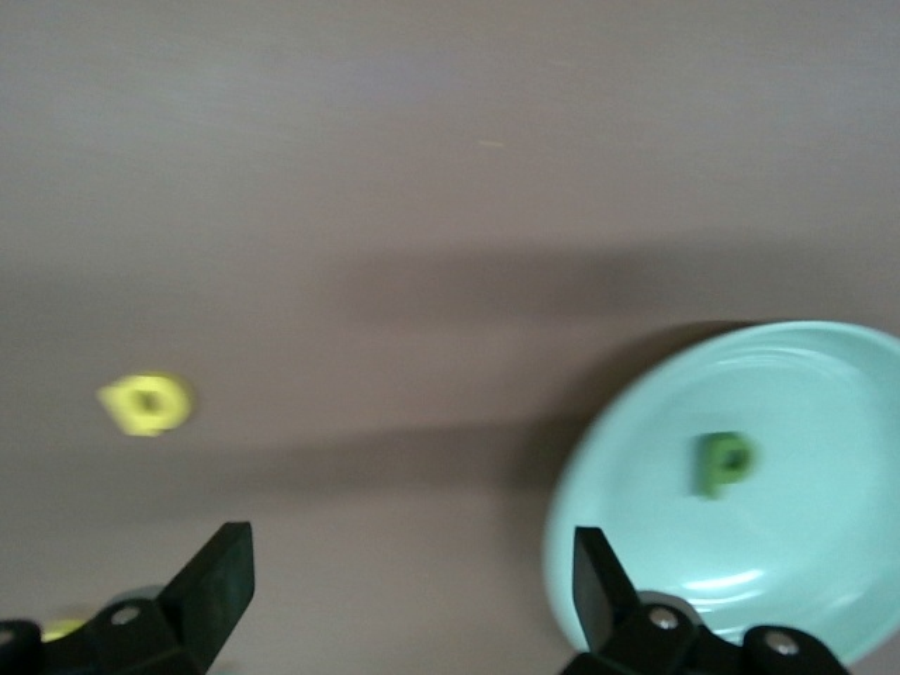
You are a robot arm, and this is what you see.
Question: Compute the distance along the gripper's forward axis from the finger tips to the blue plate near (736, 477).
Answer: Roughly 8.6 cm ahead of the tips.

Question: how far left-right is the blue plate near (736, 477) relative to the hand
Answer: 14.3 cm right or so.

